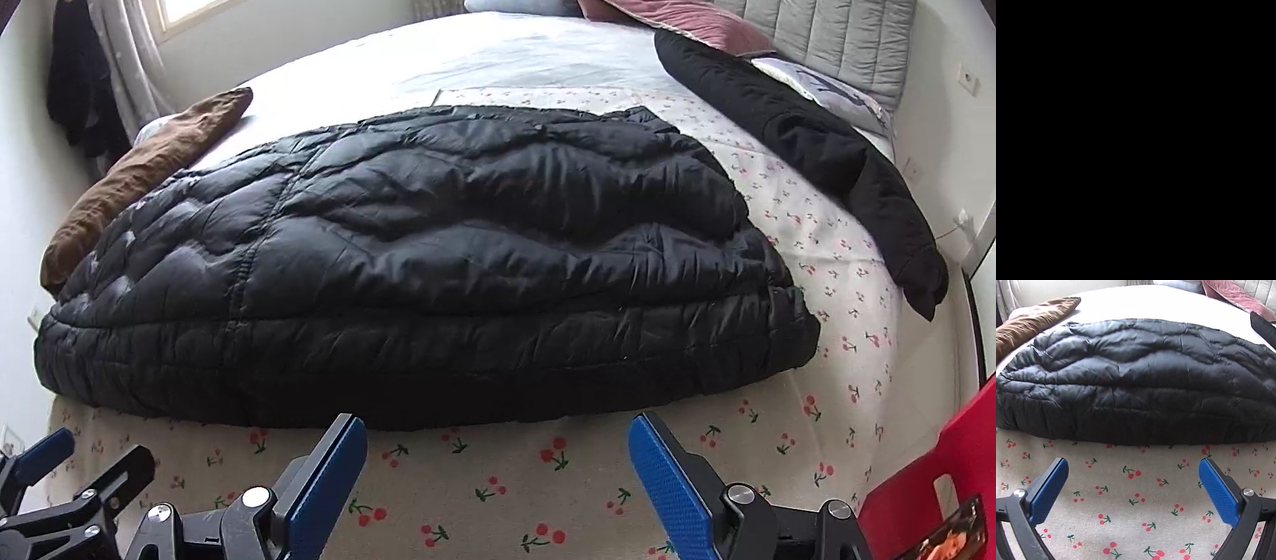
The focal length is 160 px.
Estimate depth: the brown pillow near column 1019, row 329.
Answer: 33.4 centimeters.
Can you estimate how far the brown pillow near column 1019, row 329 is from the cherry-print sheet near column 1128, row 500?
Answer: 53.6 centimeters.
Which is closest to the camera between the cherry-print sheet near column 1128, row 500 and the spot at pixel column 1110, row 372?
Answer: The cherry-print sheet near column 1128, row 500.
